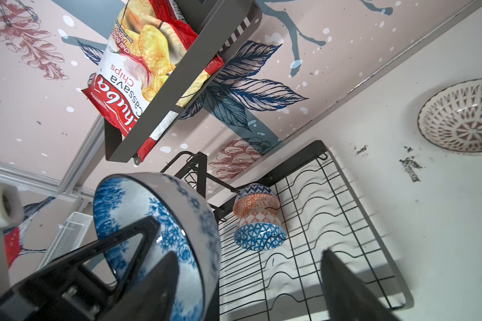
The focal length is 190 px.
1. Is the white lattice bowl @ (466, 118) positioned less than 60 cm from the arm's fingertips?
yes
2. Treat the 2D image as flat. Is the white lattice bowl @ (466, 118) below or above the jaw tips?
above
